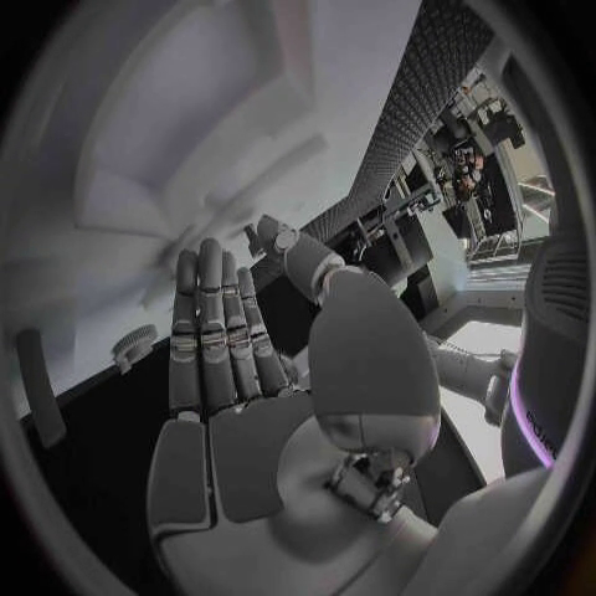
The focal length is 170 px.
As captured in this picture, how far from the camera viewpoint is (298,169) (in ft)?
0.332

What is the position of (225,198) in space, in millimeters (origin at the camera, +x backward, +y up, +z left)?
(-84, 45, 39)

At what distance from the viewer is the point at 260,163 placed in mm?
77

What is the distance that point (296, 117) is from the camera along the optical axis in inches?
2.45

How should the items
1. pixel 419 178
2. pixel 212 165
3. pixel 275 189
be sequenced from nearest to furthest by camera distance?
pixel 212 165 < pixel 275 189 < pixel 419 178

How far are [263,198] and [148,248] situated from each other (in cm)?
7.9

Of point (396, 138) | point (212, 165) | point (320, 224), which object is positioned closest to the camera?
point (212, 165)

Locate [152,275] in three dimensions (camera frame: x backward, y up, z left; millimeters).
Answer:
(-90, 12, 97)

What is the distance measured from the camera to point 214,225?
0.324 ft

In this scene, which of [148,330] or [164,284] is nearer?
[164,284]

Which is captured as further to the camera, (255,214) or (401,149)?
(401,149)

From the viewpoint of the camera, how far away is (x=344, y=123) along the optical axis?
0.271 ft

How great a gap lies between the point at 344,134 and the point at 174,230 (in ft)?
0.397

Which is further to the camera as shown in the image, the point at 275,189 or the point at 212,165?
the point at 275,189

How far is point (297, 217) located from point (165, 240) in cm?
14.6

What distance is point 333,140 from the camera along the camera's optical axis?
95mm

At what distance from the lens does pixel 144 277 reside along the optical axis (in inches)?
3.35

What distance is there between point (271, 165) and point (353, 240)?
1.368 metres

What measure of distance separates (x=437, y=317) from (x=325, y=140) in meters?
3.914

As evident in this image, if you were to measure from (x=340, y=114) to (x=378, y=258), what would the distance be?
1197mm

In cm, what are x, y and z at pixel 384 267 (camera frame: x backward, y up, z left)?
(-109.5, 17.3, -65.5)

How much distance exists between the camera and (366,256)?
1136mm

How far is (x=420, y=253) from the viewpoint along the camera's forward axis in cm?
102.2
